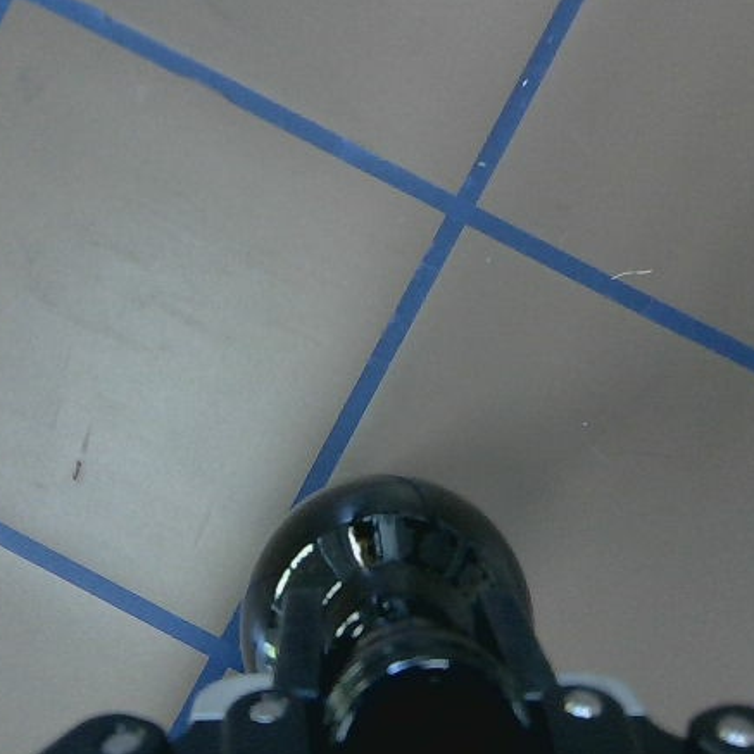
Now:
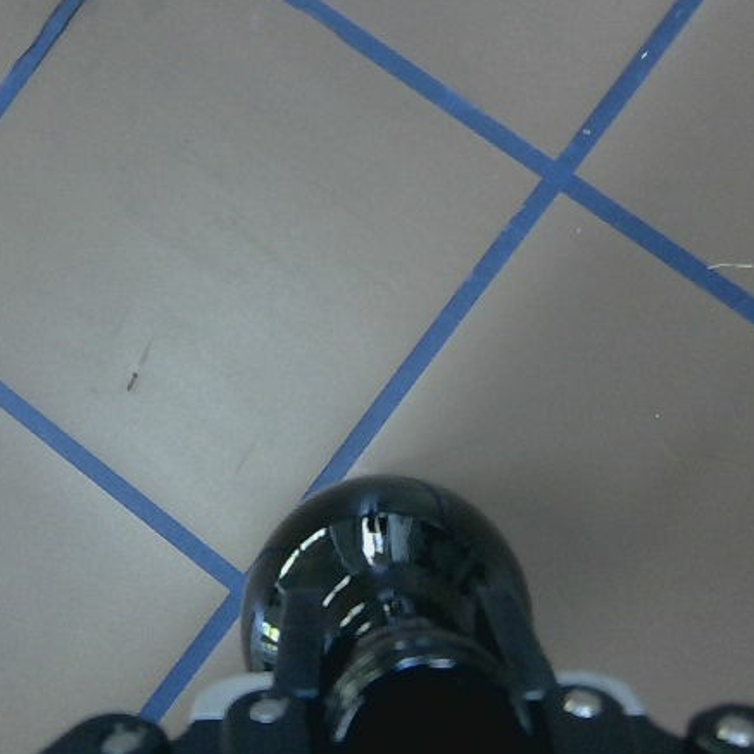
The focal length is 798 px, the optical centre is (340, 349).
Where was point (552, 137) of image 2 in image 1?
[450, 173]
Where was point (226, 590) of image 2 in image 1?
[206, 656]
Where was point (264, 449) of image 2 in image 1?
[221, 515]
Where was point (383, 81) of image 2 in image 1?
[279, 139]
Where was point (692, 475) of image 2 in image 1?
[624, 473]
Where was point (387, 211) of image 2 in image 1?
[303, 266]
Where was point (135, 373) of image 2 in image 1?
[79, 462]
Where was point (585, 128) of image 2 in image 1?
[480, 161]
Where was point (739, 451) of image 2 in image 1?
[662, 444]
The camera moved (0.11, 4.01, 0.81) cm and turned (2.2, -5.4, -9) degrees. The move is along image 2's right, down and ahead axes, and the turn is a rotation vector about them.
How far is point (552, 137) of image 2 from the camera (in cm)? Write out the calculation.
Same point in image 1: (450, 173)
Lens distortion: small
Without the rotation = (450, 173) rotated by (-2.2, 5.4, 9) degrees = (551, 227)
Disparity in y = 227 − 137 = 90 px
Pixels from centre = 227 − 349 = -122 px
Depth = (focal length × move down − pixels from centre × move ahead) / disparity = (798 × 4.01 − (-122) × 0.81) / 90 = (3199.98 − (-98.82)) / 90 = 3298.8 / 90 = 36.7 cm
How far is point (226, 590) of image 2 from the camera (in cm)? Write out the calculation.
Same point in image 1: (206, 656)
Lens distortion: small
Without the rotation = (206, 656) rotated by (-2.2, 5.4, 9) degrees = (232, 668)
Disparity in y = 668 − 590 = 78 px
Pixels from centre = 668 − 349 = 319 px
Depth = (focal length × move down − pixels from centre × move ahead) / disparity = (798 × 4.01 − 319 × 0.81) / 78 = (3199.98 − 258.39) / 78 = 2941.59 / 78 = 37.7 cm
